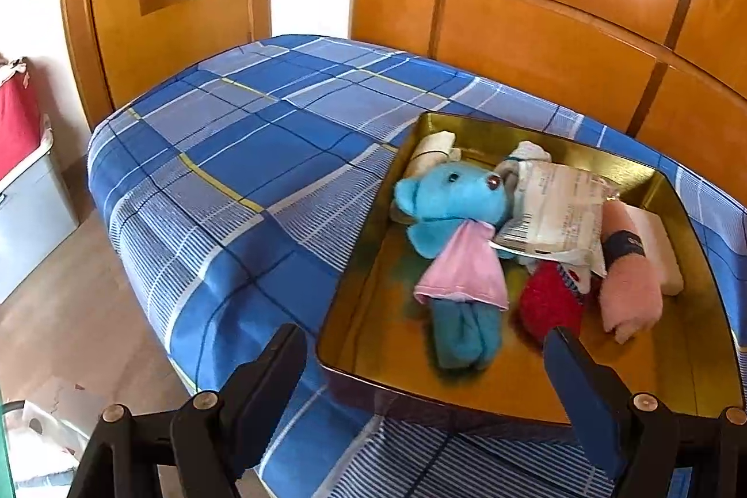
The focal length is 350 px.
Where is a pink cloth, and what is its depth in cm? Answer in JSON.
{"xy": [467, 271], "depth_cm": 21.3}
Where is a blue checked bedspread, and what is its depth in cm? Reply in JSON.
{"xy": [233, 183], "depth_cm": 29.2}
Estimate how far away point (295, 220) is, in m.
0.27
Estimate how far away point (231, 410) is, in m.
0.07
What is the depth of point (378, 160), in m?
0.34
